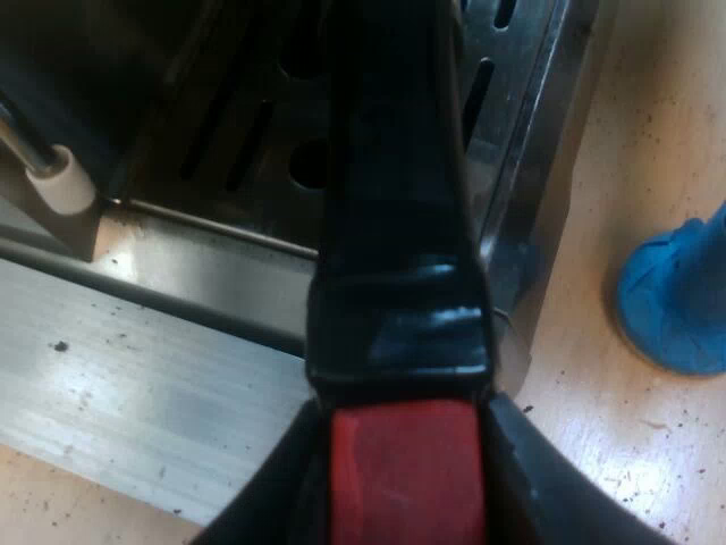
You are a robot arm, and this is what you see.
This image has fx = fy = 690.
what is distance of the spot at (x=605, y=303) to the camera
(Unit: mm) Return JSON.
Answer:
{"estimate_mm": 243}
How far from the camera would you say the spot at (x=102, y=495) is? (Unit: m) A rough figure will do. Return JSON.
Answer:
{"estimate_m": 0.24}
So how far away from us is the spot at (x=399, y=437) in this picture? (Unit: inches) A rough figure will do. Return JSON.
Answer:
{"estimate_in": 4}
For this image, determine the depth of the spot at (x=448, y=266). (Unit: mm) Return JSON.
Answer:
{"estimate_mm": 99}
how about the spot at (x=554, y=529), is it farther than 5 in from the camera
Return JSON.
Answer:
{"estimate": false}
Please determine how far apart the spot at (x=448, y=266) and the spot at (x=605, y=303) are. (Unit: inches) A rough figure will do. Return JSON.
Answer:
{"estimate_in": 6}
